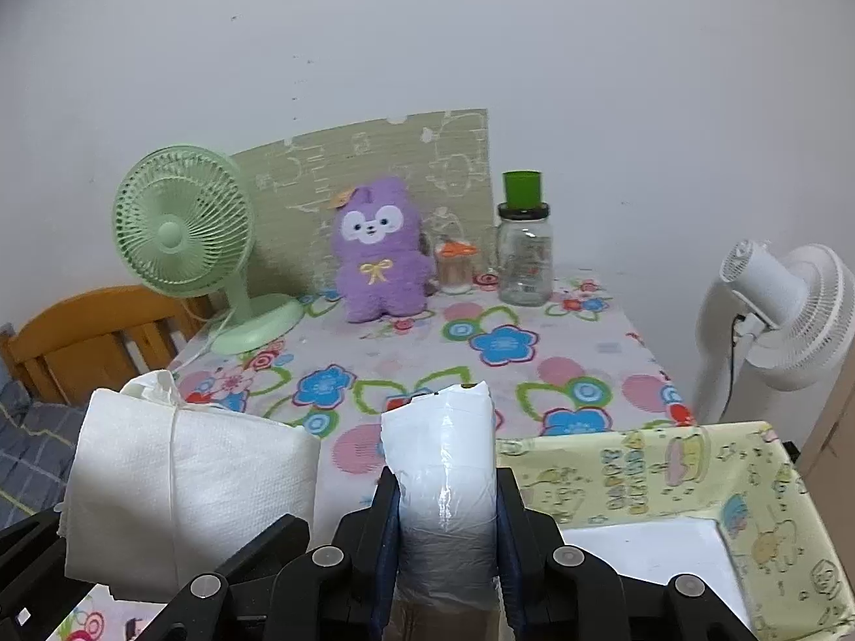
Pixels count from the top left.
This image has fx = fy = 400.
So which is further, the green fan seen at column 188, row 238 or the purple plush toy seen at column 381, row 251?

purple plush toy

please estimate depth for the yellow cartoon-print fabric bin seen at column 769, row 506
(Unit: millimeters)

179

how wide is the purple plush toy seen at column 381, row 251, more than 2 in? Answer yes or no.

Yes.

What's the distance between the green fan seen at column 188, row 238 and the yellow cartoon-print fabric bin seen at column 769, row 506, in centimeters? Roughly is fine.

62

